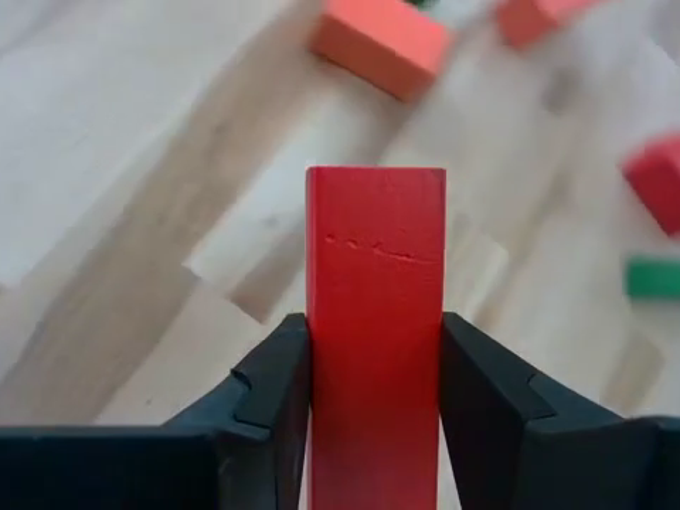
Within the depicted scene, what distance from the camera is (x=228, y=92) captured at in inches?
8.49

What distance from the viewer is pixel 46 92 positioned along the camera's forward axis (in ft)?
0.62

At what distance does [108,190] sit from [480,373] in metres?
0.17

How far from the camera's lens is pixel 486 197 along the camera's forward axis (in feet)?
0.84

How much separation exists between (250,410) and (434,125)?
0.22m

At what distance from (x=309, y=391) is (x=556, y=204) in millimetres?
230

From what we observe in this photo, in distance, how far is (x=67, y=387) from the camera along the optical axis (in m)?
0.18

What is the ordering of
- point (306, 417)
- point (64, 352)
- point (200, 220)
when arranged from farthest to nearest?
1. point (200, 220)
2. point (64, 352)
3. point (306, 417)

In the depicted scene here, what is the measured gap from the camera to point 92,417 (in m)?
0.18

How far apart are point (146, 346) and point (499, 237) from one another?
0.19 m

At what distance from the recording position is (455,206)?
0.25 meters

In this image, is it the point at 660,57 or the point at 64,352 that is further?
the point at 660,57

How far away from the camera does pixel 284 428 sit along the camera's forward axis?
0.228ft

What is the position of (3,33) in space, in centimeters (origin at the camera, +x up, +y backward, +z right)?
(9.2, -18.6, -13.9)

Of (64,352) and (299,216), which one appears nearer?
(64,352)

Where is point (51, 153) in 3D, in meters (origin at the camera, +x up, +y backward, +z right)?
(0.042, -0.186, -0.119)

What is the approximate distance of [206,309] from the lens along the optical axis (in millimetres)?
198
